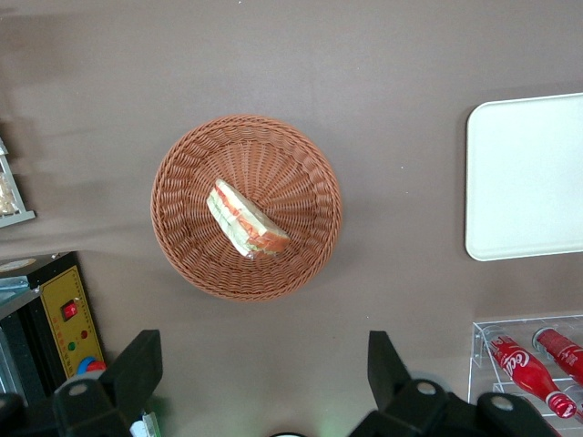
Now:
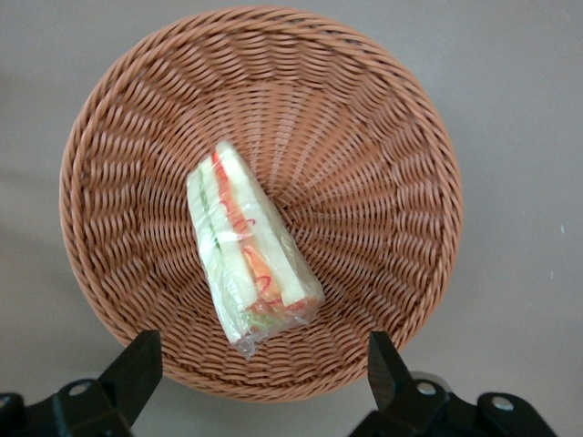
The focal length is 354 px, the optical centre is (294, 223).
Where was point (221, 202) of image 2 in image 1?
[225, 206]
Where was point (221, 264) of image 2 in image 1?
[232, 230]
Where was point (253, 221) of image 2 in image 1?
[240, 209]
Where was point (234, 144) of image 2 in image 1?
[223, 178]
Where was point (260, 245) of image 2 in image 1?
[244, 216]
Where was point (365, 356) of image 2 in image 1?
[316, 259]
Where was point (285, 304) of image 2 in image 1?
[260, 235]
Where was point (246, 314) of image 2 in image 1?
[247, 244]
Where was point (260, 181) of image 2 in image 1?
[241, 192]
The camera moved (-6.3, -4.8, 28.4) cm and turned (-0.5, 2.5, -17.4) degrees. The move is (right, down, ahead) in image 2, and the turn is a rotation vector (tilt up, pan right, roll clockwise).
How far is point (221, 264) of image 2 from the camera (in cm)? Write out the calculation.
Match in image 1: (232, 230)
Lens distortion: small
Corrected for the turn = (232, 230) rotated by (0.5, -2.5, 17.4) degrees = (217, 206)
Disparity in y = 206 - 264 = -58 px
Pixels from centre = 206 - 223 = -17 px
Depth = (focal length × move down - pixels from centre × move ahead) / disparity = (354 × (-4.8) - (-17) × 28.4) / (-58) = (-1699.2 - (-482.8)) / (-58) = -1216.4 / (-58) = 21.0 cm
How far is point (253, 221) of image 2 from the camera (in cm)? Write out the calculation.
Match in image 1: (240, 209)
Lens distortion: small
Corrected for the turn = (240, 209) rotated by (0.5, -2.5, 17.4) degrees = (231, 188)
Disparity in y = 188 - 221 = -33 px
Pixels from centre = 188 - 223 = -35 px
Depth = (focal length × move down - pixels from centre × move ahead) / disparity = (354 × (-4.8) - (-35) × 28.4) / (-33) = (-1699.2 - (-994)) / (-33) = -705.2 / (-33) = 21.4 cm
